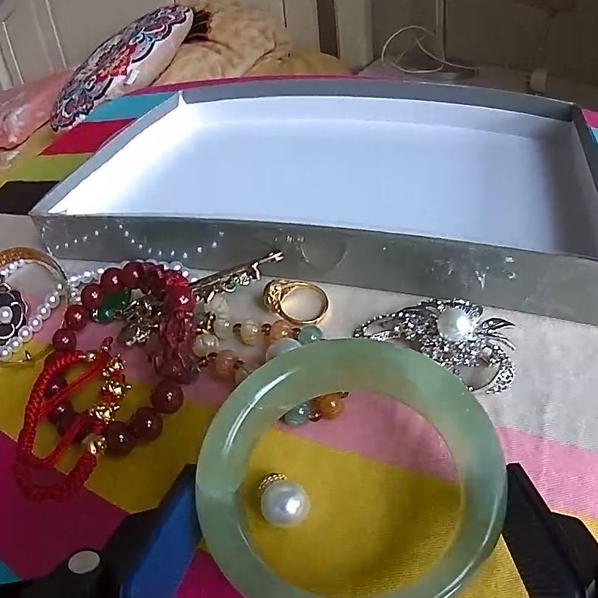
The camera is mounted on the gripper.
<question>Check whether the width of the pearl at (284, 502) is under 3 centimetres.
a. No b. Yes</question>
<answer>b.</answer>
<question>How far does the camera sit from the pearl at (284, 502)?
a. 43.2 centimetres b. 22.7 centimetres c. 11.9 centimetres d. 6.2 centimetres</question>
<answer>c.</answer>
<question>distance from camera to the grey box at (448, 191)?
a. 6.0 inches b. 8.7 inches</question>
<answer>b.</answer>
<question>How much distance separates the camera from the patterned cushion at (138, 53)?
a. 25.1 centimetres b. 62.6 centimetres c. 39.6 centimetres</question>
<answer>b.</answer>
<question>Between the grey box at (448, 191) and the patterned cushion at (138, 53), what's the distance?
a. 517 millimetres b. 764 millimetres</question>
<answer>b.</answer>
